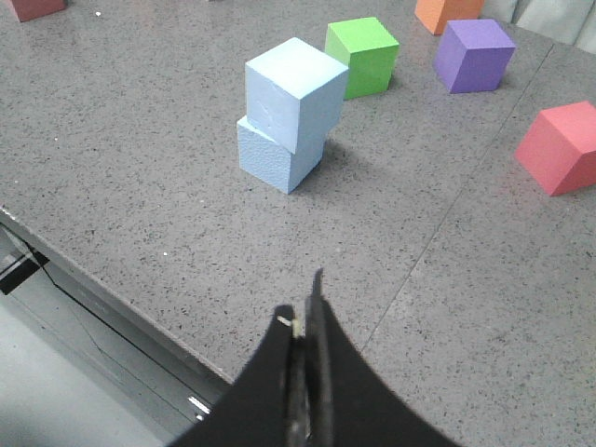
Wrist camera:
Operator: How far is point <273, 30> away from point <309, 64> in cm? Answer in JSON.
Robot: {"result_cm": 27.9}
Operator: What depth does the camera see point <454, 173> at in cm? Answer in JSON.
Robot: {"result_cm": 47.1}
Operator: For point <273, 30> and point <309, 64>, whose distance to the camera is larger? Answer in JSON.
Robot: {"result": "point <273, 30>"}
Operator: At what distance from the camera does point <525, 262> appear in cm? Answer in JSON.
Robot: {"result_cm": 40.8}
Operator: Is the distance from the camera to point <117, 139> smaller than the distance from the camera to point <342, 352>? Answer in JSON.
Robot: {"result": false}
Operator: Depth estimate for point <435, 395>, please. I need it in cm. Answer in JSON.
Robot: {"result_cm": 33.0}
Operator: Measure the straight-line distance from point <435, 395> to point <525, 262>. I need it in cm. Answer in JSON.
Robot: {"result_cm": 15.6}
